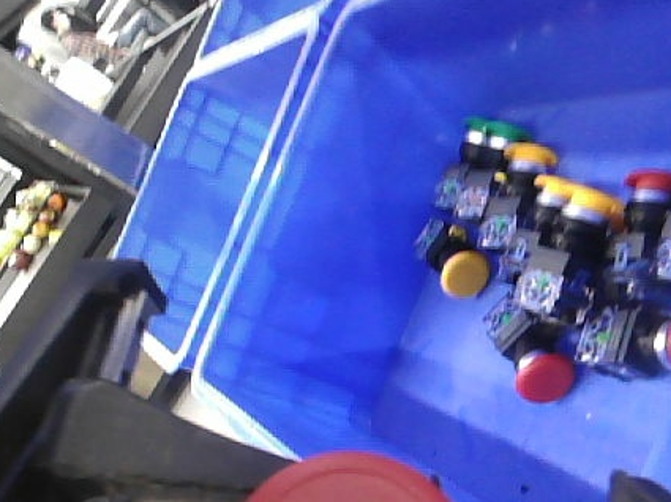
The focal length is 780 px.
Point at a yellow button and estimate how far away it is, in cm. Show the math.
Pixel: (464, 275)
Opposite edges: (441, 274), (488, 274)
Size in pixels = 488 - 441 = 47 px
True size ≈ 3.7 cm
Depth = focal length × true size / size in pixels = 780 × 3.7 / 47 = 61.4 cm
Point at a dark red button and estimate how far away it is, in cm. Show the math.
Pixel: (545, 378)
Opposite edges: (517, 378), (575, 378)
Size in pixels = 575 - 517 = 58 px
True size ≈ 3.6 cm
Depth = focal length × true size / size in pixels = 780 × 3.6 / 58 = 48.4 cm
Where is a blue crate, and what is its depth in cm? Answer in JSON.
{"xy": [338, 346], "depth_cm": 63.5}
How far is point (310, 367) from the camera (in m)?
0.627
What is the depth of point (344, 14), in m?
0.588
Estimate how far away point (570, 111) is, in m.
0.578
